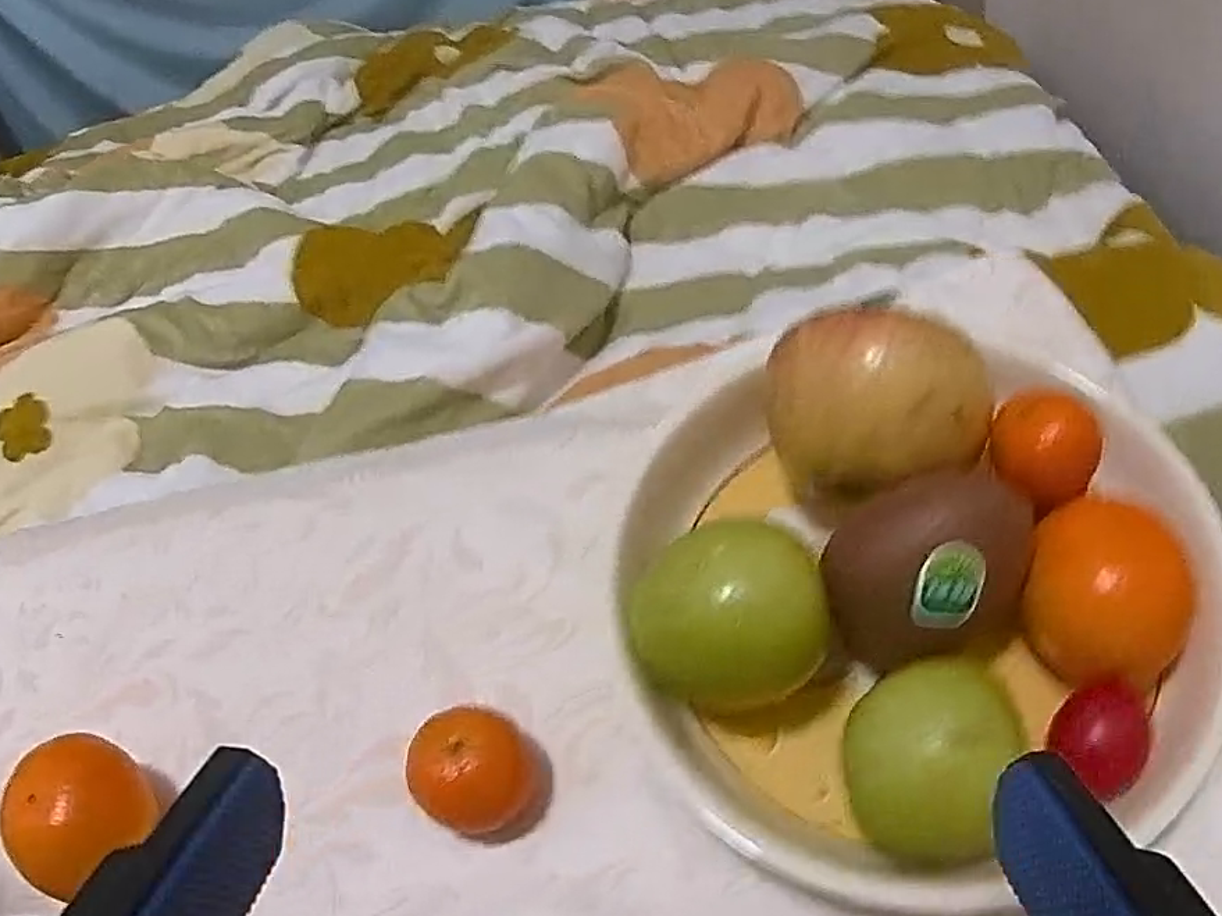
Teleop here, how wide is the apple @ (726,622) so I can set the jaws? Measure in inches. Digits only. 2.1
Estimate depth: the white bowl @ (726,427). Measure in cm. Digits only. 28.9
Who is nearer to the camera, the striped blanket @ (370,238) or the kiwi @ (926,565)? kiwi
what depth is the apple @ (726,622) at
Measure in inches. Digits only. 8.4
